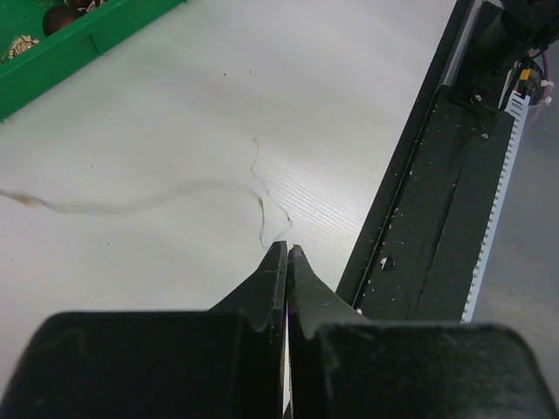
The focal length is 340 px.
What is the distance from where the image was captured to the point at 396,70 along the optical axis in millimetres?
468

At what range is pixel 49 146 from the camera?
1.170 feet

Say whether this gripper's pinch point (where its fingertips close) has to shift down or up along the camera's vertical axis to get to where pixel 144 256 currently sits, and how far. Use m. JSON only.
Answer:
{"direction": "down", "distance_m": 0.028}

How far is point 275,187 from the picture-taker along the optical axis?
391 millimetres

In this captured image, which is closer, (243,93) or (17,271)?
(17,271)

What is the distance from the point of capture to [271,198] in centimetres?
38.7

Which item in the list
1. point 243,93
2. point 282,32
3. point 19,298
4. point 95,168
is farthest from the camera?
point 282,32

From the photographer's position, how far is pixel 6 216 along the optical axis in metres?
0.332

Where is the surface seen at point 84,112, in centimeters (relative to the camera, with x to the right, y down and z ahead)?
(-22.0, -10.8, 37.3)

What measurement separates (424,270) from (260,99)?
281mm

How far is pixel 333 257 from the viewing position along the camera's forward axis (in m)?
0.382

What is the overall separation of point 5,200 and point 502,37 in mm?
607

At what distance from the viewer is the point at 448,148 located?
1.459ft

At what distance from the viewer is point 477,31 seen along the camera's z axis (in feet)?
1.632

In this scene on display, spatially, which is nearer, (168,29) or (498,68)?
(168,29)

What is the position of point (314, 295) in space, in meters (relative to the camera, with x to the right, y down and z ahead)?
(0.008, 0.022, 0.088)

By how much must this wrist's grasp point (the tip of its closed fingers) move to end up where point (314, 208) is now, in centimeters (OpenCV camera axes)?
(3.5, -2.1, 24.4)

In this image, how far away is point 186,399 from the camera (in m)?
0.029

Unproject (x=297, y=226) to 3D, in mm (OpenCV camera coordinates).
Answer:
(15, 18, 384)

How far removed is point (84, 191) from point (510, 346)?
1.294 feet

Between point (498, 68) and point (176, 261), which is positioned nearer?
point (176, 261)

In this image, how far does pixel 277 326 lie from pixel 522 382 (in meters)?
0.044

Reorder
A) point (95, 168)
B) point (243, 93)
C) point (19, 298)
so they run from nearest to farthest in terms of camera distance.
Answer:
1. point (19, 298)
2. point (95, 168)
3. point (243, 93)

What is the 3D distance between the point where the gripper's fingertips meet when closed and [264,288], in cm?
5.6

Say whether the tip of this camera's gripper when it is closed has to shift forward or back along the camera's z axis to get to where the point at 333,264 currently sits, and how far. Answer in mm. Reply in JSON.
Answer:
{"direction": "forward", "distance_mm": 231}

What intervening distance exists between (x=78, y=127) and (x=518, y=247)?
0.540 meters

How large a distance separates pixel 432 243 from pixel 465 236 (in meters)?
0.046
